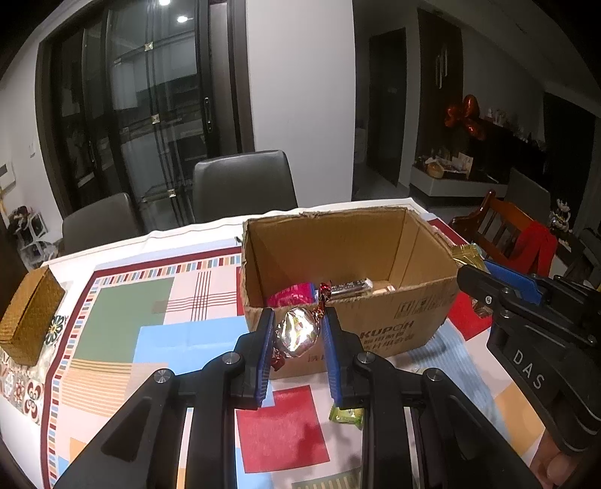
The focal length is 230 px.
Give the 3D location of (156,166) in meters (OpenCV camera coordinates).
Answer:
(-0.896, -0.570, 1.190)

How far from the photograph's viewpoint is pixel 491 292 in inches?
3.71

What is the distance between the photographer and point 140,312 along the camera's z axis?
0.352 metres

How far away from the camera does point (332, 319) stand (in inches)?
4.11

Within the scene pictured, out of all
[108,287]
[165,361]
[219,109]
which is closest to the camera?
[165,361]

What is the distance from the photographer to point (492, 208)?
633mm

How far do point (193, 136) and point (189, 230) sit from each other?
3.012 ft

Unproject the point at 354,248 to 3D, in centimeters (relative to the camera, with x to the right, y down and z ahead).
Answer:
(8.3, -1.2, 33.1)

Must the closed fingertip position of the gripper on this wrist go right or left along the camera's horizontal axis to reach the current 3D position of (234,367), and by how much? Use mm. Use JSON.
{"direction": "left", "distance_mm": 21}

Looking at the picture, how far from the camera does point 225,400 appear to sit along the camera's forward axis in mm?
56

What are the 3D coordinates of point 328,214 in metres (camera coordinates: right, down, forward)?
(0.039, -0.054, 0.295)

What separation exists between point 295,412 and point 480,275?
0.792ft

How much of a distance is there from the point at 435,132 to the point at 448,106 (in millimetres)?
387

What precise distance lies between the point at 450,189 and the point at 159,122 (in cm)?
258.0

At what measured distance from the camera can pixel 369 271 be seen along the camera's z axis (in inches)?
14.47

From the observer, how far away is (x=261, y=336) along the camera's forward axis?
9.0cm

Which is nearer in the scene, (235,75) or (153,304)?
(153,304)

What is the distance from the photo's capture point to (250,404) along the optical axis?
62mm

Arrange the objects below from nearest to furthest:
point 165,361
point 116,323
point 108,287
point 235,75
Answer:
point 165,361 → point 116,323 → point 108,287 → point 235,75

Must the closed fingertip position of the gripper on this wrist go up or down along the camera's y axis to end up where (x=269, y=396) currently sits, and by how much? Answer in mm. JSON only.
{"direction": "down", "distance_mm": 138}

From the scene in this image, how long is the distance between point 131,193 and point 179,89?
2.517ft

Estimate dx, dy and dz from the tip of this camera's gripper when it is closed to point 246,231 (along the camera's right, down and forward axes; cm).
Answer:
(-6.0, -6.3, 13.3)

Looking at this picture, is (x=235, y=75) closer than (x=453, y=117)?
Yes

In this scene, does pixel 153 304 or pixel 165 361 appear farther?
pixel 153 304

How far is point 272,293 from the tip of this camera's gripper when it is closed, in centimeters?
23.8

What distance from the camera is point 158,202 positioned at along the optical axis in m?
1.349

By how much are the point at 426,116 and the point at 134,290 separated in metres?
2.698
